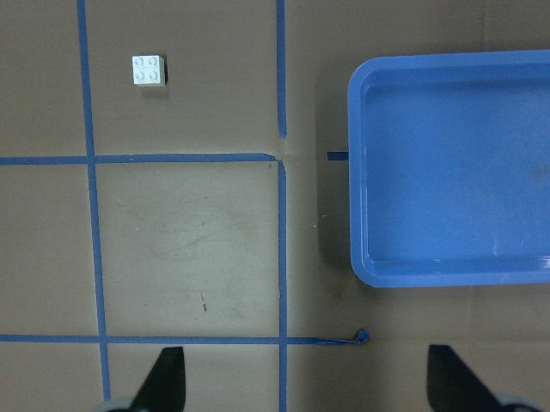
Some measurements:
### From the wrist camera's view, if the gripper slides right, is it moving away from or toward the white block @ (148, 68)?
away from

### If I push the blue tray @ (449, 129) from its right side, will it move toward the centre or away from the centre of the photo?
toward the centre

